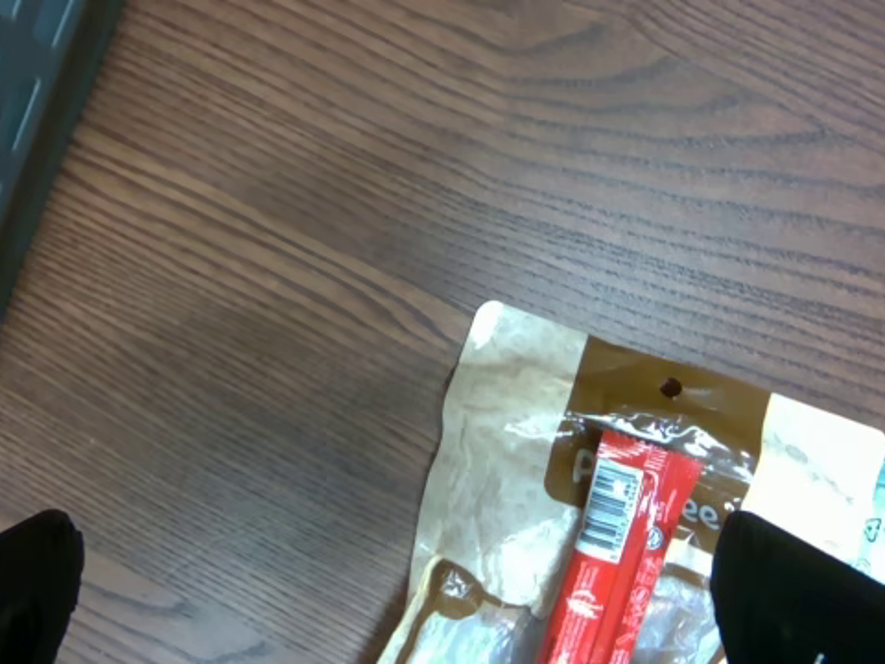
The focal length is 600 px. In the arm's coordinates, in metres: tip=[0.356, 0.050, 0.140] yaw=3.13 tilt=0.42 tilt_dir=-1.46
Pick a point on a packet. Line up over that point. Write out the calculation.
Packet: at (552, 386)
Where the gripper would land: (404, 403)
Error right in the image ≈ 0.058 m
Error up in the image ≈ 0.008 m
Image right, in the arm's axes = (cos(yaw), sin(yaw)) = (cos(3.13), sin(3.13)) = (-1.000, 0.012)
Image up, in the arm's axes = (-sin(yaw), cos(yaw)) = (-0.012, -1.000)
Move = error right · image right + error up · image up = 0.058 · (-1.000, 0.012) + 0.008 · (-0.012, -1.000) = (-0.058, -0.007) m
Goal = tip + move = (0.356, 0.050) + (-0.058, -0.007) = (0.298, 0.043) m
Distance to move = √((-0.058)² + (-0.007)²) = 0.058 m
Lined up already (within 0.02 m)? 0.058 ≥ 0.02, so no
